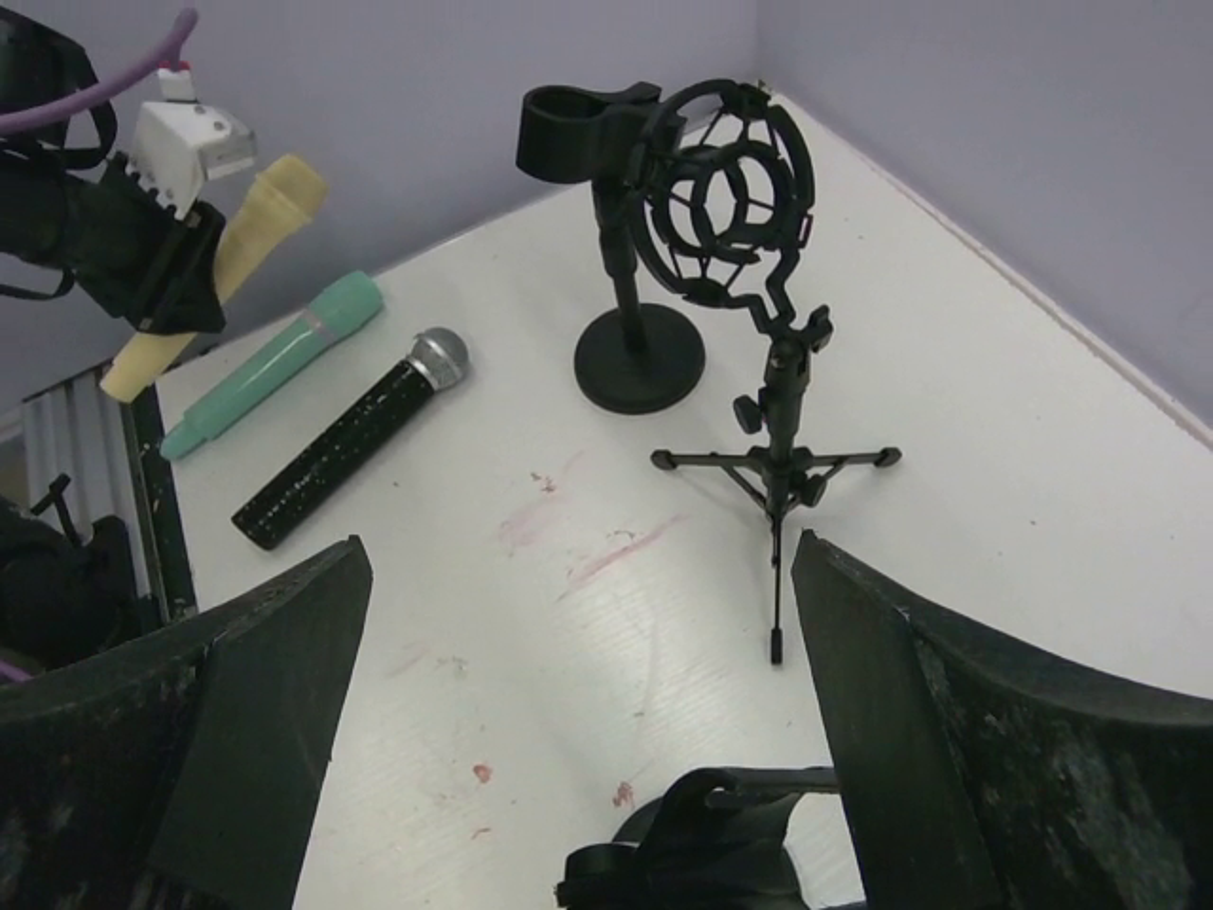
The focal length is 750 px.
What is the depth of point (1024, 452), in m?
0.538
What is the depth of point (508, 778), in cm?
47.3
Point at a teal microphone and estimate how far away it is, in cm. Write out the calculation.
Position in the image: (275, 363)
Edge pixels: (162, 454), (375, 283)
Apparent size = sqrt((375 - 162)^2 + (454 - 283)^2) = 273 px
Actual size ≈ 23.8 cm
Depth = focal length * actual size / apparent size = 750 * 23.8 / 273 = 65.4 cm
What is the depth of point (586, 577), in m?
0.537
